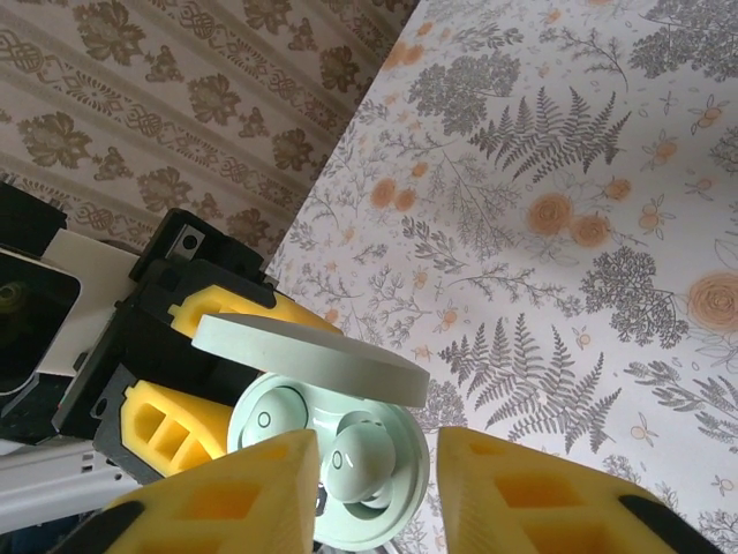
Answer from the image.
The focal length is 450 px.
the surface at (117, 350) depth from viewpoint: 6.4 inches.
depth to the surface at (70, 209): 22.3 inches.
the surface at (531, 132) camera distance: 17.3 inches.
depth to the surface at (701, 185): 12.8 inches.
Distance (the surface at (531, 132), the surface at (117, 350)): 16.1 inches.
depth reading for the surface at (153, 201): 24.4 inches.
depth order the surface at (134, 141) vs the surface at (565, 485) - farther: The surface at (134, 141).
